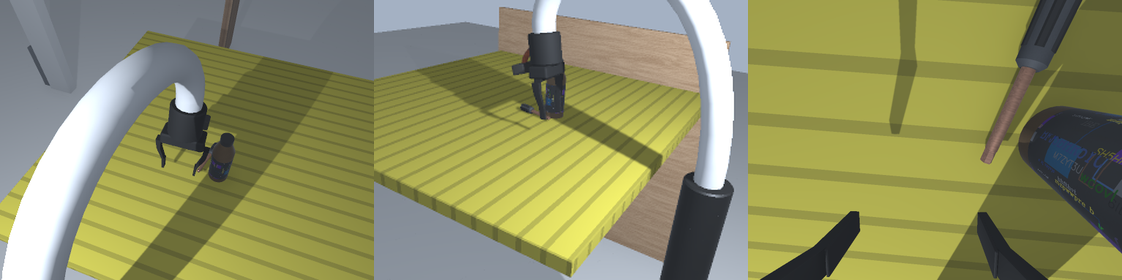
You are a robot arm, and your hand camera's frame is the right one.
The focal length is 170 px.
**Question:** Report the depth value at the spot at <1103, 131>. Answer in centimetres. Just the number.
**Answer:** 7.0

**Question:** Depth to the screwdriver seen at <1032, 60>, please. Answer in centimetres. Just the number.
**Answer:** 9.3

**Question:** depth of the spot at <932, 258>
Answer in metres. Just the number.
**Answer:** 0.165

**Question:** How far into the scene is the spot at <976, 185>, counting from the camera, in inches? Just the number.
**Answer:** 5.5

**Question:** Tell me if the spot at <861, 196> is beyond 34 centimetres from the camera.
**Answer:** No.

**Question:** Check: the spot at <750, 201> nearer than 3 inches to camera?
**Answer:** No.

